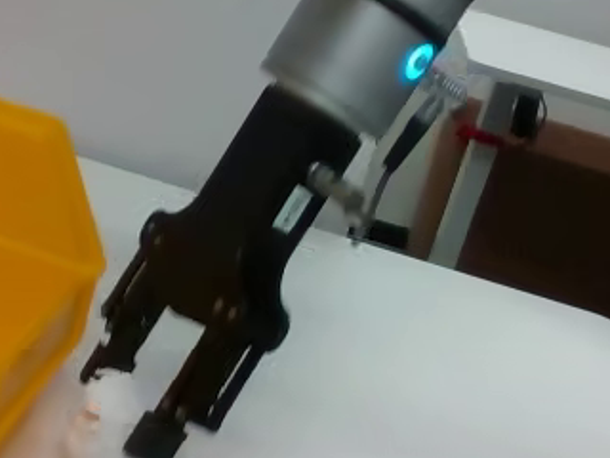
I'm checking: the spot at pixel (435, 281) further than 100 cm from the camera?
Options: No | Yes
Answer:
No
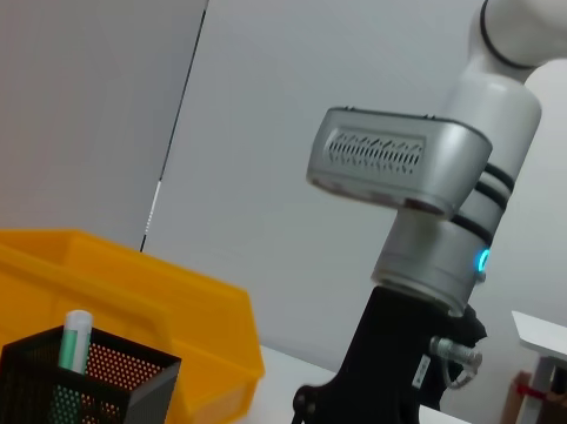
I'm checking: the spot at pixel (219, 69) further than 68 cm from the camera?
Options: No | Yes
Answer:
Yes
